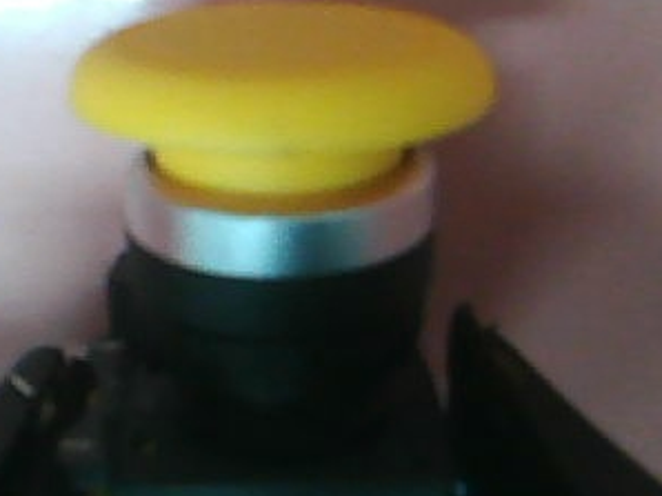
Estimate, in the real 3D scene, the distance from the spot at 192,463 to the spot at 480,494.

Around 26 millimeters.

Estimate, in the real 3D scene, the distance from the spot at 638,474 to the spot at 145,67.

Around 52 millimeters.

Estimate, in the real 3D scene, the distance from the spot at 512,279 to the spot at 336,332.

Around 48 millimeters.

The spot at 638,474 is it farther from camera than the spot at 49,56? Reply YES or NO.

NO.

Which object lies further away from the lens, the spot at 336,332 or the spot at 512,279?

The spot at 512,279.

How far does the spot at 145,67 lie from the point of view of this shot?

Around 95 millimeters.

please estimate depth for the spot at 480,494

Around 86 millimeters.

